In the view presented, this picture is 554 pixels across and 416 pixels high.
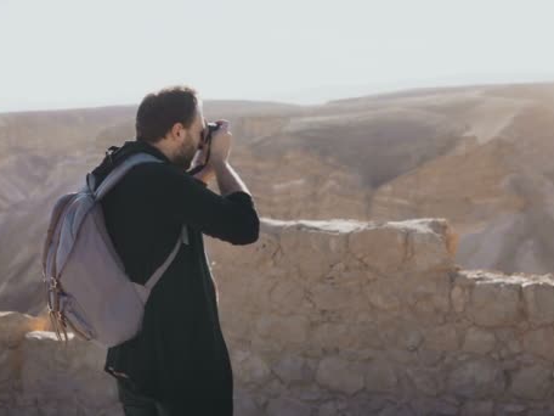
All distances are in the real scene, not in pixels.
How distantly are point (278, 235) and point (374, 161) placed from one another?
19981 mm

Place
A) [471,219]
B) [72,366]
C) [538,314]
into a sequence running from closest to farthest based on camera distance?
[538,314] → [72,366] → [471,219]

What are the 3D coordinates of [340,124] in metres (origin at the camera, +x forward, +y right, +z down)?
(27.97, 2.07, -2.70)

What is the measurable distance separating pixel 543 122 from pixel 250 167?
816 centimetres

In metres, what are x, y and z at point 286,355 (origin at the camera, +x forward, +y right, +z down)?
(4.95, 0.05, 0.85)

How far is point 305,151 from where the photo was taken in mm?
24664

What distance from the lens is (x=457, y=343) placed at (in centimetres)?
453

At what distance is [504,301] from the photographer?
4.42 meters

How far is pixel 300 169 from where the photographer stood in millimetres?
23844

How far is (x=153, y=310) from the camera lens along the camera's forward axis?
2.51 metres

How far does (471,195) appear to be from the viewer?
878 inches

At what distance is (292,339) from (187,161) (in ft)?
8.21

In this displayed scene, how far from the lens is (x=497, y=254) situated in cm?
2078

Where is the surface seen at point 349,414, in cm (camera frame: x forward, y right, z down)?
(476, 40, 114)

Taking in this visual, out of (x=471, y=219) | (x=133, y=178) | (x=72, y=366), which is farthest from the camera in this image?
(x=471, y=219)

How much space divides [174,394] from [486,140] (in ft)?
71.4

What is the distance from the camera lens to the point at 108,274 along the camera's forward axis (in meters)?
2.48

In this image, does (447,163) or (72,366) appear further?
(447,163)

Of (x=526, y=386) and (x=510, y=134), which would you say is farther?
(x=510, y=134)

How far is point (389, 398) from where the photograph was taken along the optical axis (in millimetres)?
4677

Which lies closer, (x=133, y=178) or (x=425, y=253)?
(x=133, y=178)

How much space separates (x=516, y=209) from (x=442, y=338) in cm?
1820

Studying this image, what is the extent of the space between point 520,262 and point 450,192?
290cm
